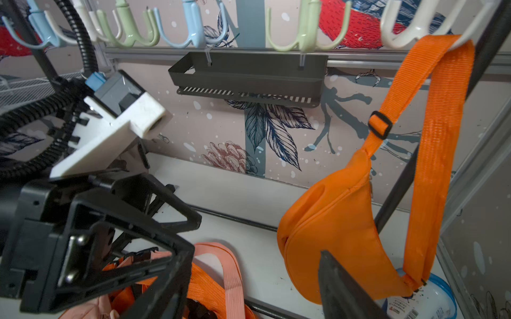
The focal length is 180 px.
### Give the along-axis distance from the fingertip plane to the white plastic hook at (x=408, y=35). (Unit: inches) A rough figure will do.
5 in forward.

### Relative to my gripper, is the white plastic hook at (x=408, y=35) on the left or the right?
The white plastic hook at (x=408, y=35)? right.

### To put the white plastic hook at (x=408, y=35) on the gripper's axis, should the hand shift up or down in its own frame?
Move the gripper up.

